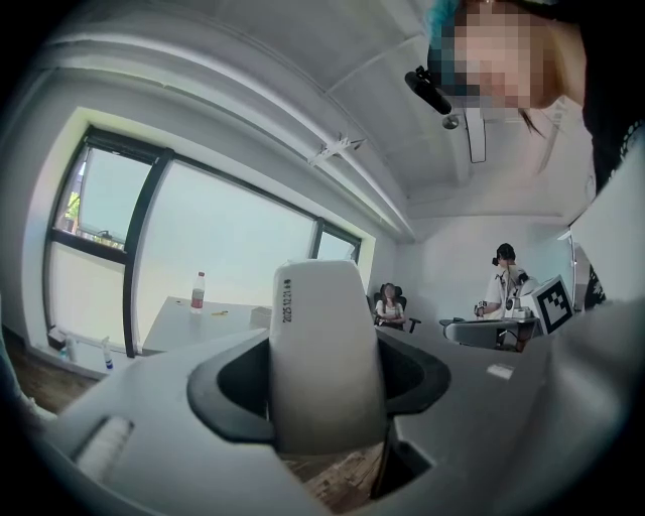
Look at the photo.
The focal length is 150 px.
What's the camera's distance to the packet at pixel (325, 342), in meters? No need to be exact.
approximately 0.08 meters
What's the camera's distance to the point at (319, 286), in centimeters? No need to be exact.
approximately 9 centimeters
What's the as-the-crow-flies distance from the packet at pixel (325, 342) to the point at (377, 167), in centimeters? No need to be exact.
approximately 259 centimeters
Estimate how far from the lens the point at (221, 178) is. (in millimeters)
approximately 1123 millimeters
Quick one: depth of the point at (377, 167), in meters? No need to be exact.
approximately 2.08 meters
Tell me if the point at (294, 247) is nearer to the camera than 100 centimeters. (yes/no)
no
